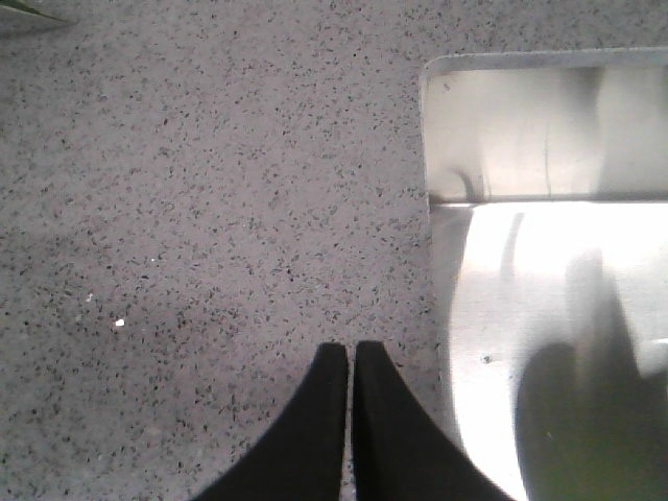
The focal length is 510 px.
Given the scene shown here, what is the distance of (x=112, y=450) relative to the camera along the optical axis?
238 mm

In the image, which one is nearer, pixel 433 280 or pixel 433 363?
pixel 433 363

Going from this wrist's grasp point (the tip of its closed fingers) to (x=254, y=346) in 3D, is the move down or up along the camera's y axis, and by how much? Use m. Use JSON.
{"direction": "down", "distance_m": 0.027}

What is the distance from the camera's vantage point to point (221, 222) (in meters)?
0.274

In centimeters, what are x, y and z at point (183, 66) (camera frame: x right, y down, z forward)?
(-8.3, -9.6, 30.9)

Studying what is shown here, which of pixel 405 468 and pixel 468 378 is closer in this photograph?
pixel 405 468

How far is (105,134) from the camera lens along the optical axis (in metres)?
0.295

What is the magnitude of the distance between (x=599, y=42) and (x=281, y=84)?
18.8 cm

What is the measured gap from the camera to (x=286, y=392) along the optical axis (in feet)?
0.801

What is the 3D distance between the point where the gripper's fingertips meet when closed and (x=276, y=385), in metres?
0.134

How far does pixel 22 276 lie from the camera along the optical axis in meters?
0.268

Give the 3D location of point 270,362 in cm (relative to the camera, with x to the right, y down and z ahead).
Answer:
(-2.5, 6.5, 24.9)

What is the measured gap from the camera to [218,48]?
0.312 meters

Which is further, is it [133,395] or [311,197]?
[311,197]

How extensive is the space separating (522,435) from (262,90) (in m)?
0.228

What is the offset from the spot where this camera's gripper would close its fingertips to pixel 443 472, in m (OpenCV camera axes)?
(0.015, 0.002, -0.052)

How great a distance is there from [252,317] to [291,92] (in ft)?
0.433

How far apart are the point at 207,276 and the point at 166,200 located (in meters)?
0.049

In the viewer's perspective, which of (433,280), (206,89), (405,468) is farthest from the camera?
(206,89)

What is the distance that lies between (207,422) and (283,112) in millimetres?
169

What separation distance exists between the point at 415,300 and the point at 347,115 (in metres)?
0.111

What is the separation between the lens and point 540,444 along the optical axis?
24.8 centimetres

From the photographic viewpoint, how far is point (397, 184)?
0.912 ft

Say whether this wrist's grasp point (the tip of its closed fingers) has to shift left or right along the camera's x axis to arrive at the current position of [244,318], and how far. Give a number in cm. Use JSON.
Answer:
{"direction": "left", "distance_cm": 3.9}

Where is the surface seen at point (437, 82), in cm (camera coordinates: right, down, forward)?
(6.9, -8.7, 31.1)

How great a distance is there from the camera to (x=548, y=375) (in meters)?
0.261

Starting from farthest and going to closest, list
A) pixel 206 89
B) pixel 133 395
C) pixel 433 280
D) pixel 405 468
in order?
1. pixel 206 89
2. pixel 433 280
3. pixel 133 395
4. pixel 405 468
